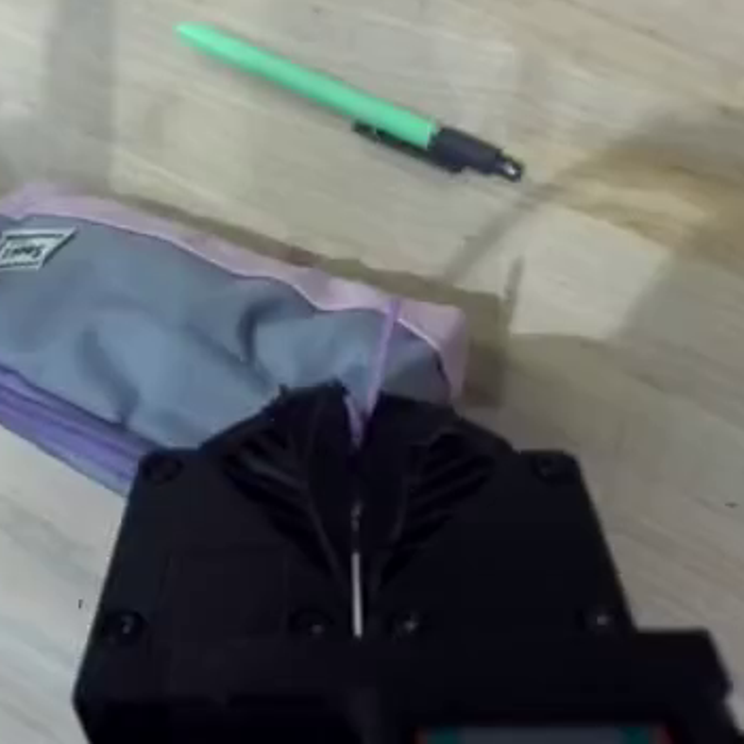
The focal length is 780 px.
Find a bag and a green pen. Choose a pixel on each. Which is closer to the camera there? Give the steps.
Bag: pixel (122, 330), depth ~ 24.2 cm
Green pen: pixel (392, 126), depth ~ 28.3 cm
Comparison: 24.2 < 28.3
Answer: bag
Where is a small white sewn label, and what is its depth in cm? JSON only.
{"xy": [28, 245], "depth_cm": 27.4}
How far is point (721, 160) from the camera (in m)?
0.256
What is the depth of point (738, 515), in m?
0.272
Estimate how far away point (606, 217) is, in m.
0.271
